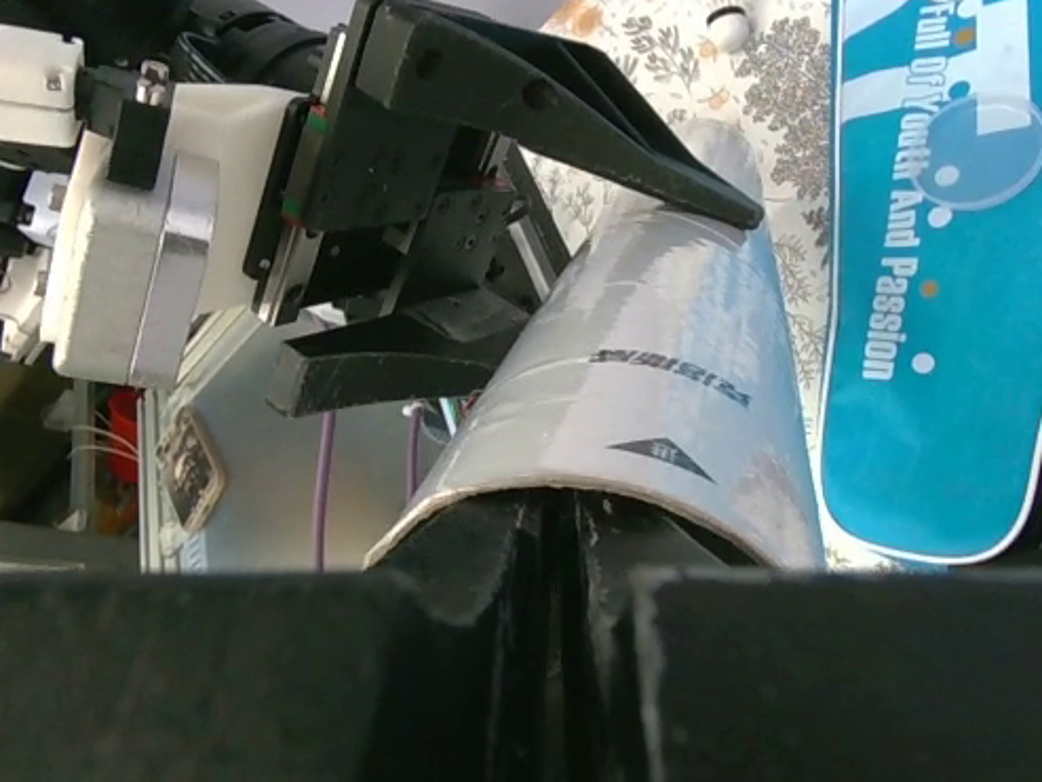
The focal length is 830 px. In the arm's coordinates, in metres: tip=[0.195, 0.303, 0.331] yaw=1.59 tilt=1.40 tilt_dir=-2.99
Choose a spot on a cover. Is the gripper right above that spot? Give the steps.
Cover: at (996, 167)
Spot straight below the gripper: (984, 610)
Offset right in the picture ~ 0.055 m
Offset up in the picture ~ 0.205 m
Picture right, in the arm's axes = (cos(yaw), sin(yaw)) = (cos(1.59), sin(1.59)) = (-0.019, 1.000)
Picture up, in the arm's axes = (-sin(yaw), cos(yaw)) = (-1.000, -0.019)
Move = offset right * picture right + offset up * picture up = 0.055 * (-0.019, 1.000) + 0.205 * (-1.000, -0.019) = (-0.206, 0.051) m
Goal = tip + move = (0.195, 0.303) + (-0.206, 0.051) = (-0.011, 0.354) m
Length of the move = sqrt((-0.206)**2 + 0.051**2) = 0.212 m
Lined up (within 0.02 m)? 0.212 >= 0.02, so no
